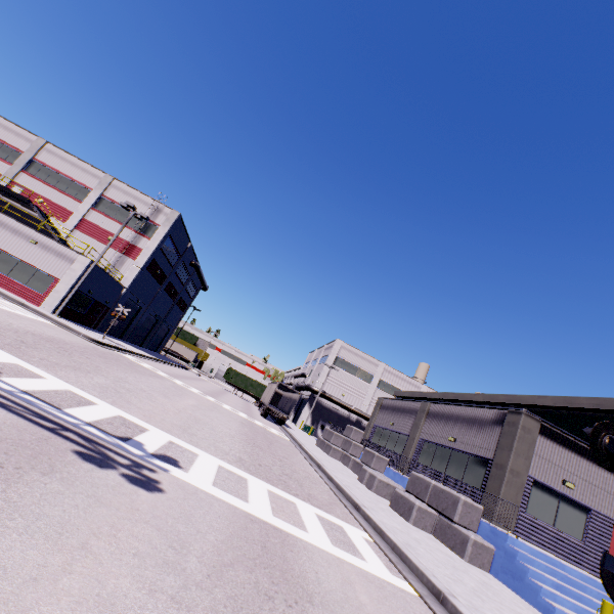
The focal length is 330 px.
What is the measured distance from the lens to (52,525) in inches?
126

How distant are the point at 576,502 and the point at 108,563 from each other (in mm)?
19248

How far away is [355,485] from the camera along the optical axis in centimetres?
1579

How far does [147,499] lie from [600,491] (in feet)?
64.1

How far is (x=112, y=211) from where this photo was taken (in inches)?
1388

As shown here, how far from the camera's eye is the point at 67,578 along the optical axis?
2.68 meters

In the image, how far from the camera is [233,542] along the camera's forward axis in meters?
4.72

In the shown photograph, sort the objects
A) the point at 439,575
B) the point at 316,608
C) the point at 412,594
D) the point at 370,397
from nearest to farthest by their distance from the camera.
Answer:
the point at 316,608
the point at 412,594
the point at 439,575
the point at 370,397

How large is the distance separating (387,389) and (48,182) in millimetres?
51668

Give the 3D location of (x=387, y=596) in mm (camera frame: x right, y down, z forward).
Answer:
(1395, 5037, 5631)

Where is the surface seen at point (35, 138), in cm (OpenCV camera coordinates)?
(-2941, -1813, 3543)

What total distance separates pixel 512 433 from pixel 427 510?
5466 millimetres

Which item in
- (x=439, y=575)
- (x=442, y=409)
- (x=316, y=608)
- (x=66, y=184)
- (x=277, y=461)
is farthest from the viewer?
(x=66, y=184)

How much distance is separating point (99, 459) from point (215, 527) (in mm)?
2130

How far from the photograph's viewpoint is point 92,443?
18.5 feet

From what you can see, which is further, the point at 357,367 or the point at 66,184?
the point at 357,367

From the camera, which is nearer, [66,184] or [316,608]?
[316,608]

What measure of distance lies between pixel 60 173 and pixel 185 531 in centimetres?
4305

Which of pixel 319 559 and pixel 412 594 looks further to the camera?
pixel 412 594

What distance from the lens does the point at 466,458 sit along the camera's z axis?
56.3ft

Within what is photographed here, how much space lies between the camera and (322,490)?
1195cm

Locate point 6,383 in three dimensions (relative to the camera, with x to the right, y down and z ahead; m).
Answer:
(-5.92, 1.52, 6.37)

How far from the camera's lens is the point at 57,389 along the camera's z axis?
7.67m
